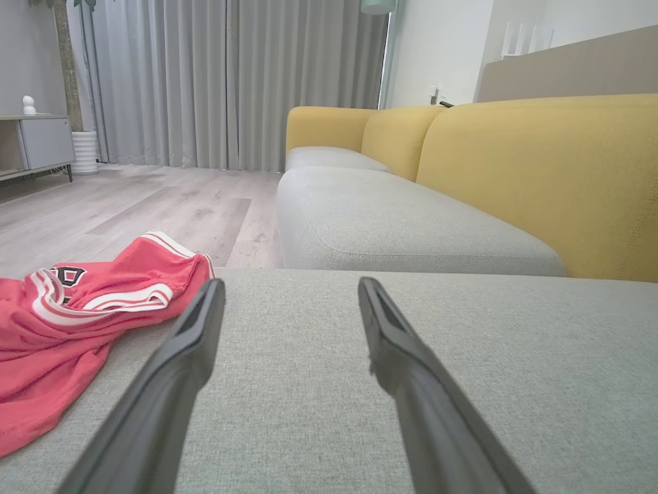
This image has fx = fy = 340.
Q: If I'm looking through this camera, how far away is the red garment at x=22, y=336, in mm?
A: ~217 millimeters
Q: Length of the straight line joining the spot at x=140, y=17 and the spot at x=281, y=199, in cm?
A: ~307 centimeters
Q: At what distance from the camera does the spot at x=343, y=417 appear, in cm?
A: ~22 centimeters
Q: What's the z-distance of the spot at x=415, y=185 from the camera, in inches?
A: ~51 inches
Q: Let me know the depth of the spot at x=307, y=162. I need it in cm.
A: ~195 centimeters
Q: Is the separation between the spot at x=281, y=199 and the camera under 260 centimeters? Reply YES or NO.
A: YES
